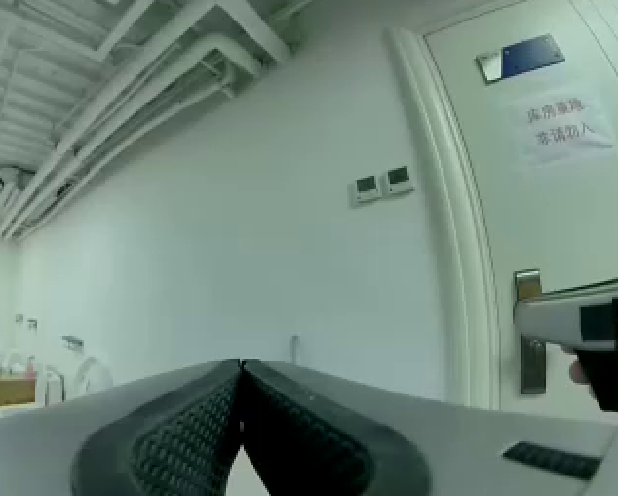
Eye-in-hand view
Input: Tell which is farther away: the surface at (x=482, y=305) or the surface at (x=301, y=135).
Output: surface at (x=301, y=135)
Input: Need the farther of the surface at (x=188, y=26) and the surface at (x=166, y=67) from the camera.
Output: surface at (x=166, y=67)
Input: What distance separates the surface at (x=162, y=342) from the surface at (x=301, y=135) in m? Round it. Just the number.
Output: 1.4
